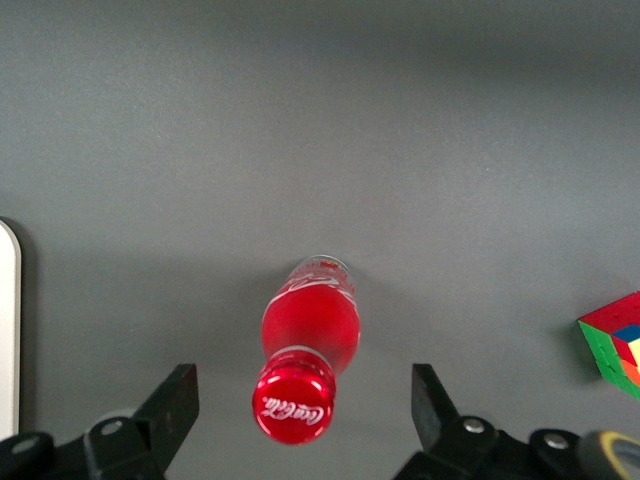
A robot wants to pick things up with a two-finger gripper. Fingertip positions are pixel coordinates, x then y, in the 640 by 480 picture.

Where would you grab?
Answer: [[238, 344], [363, 358]]

